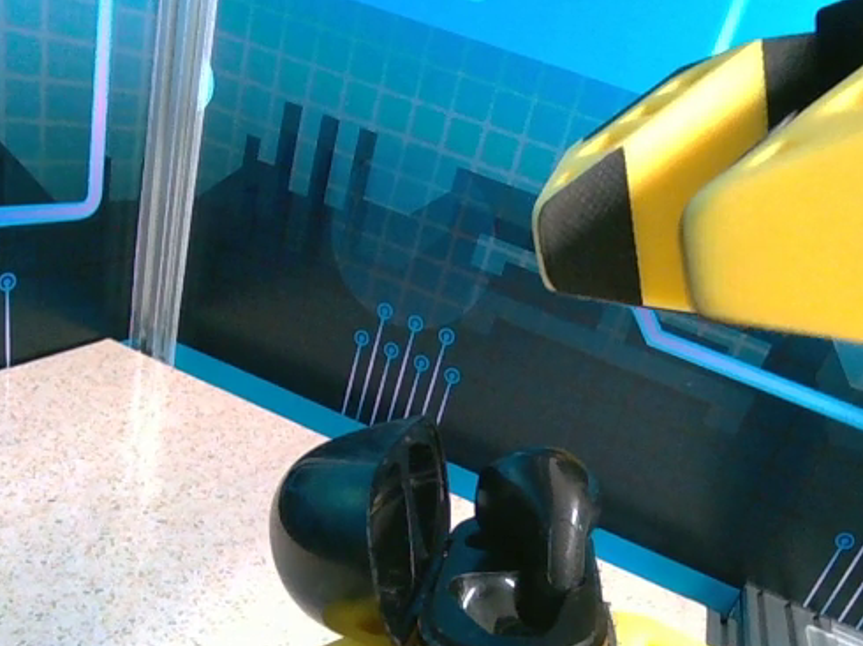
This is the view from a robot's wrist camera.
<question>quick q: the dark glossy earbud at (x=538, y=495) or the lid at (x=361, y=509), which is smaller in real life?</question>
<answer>dark glossy earbud</answer>
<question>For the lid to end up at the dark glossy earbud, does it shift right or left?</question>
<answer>right</answer>
